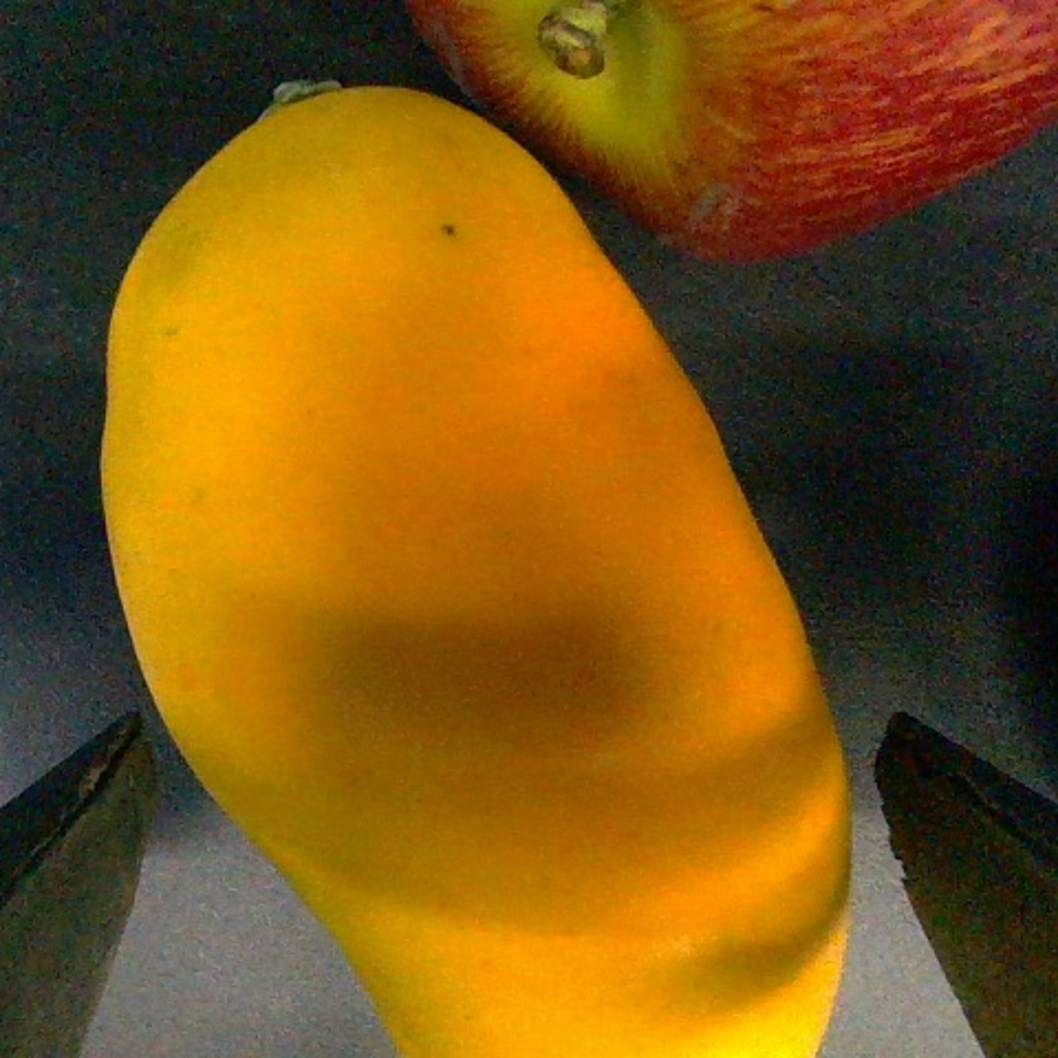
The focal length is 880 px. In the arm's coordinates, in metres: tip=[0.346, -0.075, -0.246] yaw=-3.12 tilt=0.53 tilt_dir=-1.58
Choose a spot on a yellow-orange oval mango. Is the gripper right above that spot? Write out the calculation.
Yellow-orange oval mango: at (470, 554)
Going straight down, the gripper lands at: (495, 736)
Error right in the image ≈ -0.006 m
Error up in the image ≈ 0.021 m
Image right, in the arm's axes = (cos(yaw), sin(yaw)) = (cos(-3.12), sin(-3.12)) = (-1.000, -0.022)
Image up, in the arm's axes = (-sin(yaw), cos(yaw)) = (0.022, -1.000)
Move = error right * image right + error up * image up = -0.006 * (-1.000, -0.022) + 0.021 * (0.022, -1.000) = (0.006, -0.021) m
Goal = tip + move = (0.346, -0.075) + (0.006, -0.021) = (0.352, -0.096) m
Length of the move = sqrt(0.006^2 + (-0.021)^2) = 0.022 m
Lined up (within 0.02 m)? 0.022 >= 0.02, so no
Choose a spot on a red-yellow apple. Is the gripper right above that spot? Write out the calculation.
Red-yellow apple: at (801, 113)
Going straight down, the gripper lands at: (495, 736)
Error right in the image ≈ 0.019 m
Error up in the image ≈ 0.056 m
Image right, in the arm's axes = (cos(yaw), sin(yaw)) = (cos(-3.12), sin(-3.12)) = (-1.000, -0.022)
Image up, in the arm's axes = (-sin(yaw), cos(yaw)) = (0.022, -1.000)
Move = error right * image right + error up * image up = 0.019 * (-1.000, -0.022) + 0.056 * (0.022, -1.000) = (-0.018, -0.056) m
Goal = tip + move = (0.346, -0.075) + (-0.018, -0.056) = (0.328, -0.131) m
Length of the move = sqrt((-0.018)^2 + (-0.056)^2) = 0.059 m
Lined up (within 0.02 m)? 0.059 >= 0.02, so no
